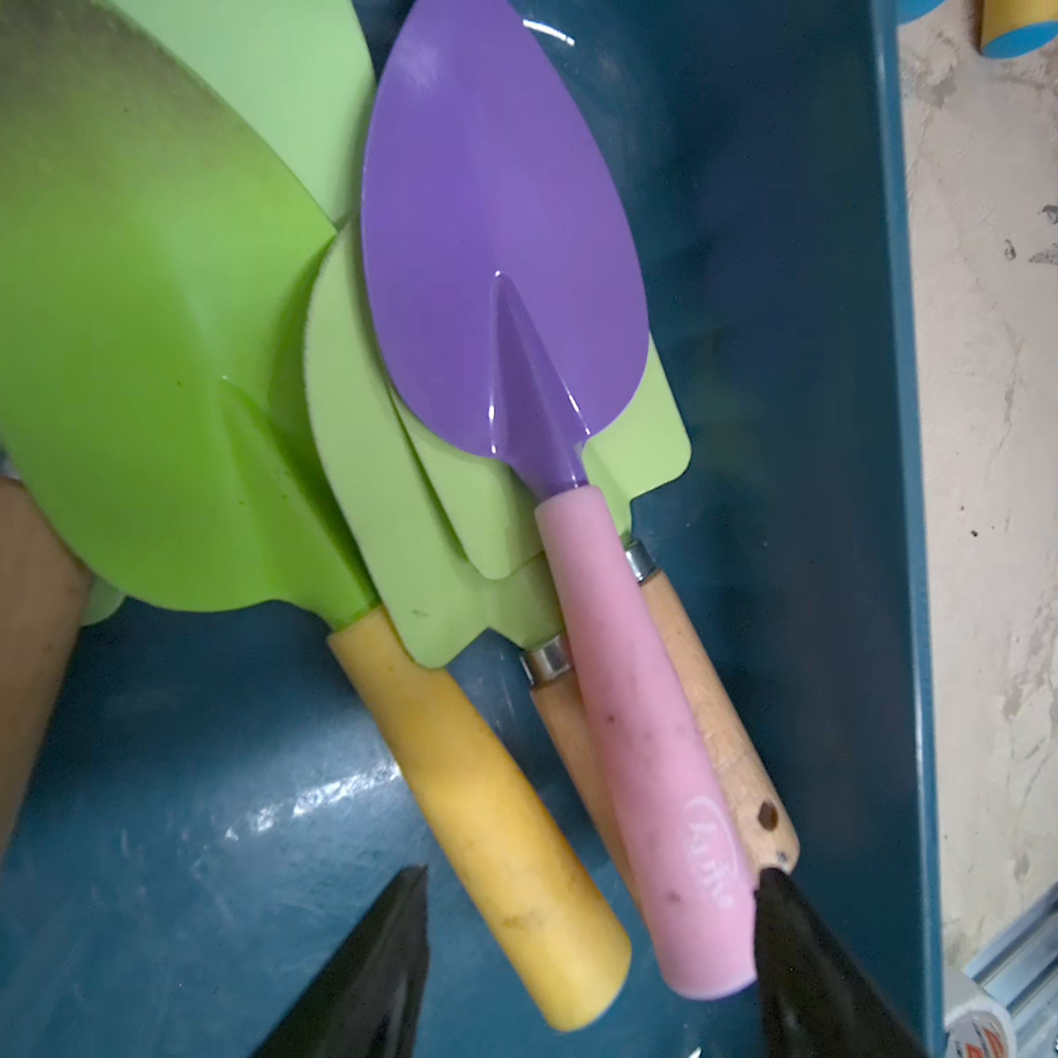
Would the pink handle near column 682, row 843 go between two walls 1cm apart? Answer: no
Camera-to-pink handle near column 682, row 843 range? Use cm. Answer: The camera is 12.4cm from the pink handle near column 682, row 843.
